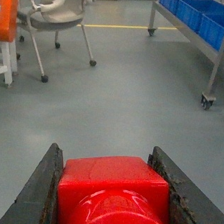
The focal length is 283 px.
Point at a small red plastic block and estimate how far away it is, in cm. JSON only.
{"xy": [112, 203], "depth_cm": 7.1}
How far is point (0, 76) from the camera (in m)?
2.248
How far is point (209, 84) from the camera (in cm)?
188.3
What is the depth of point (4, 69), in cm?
202.9
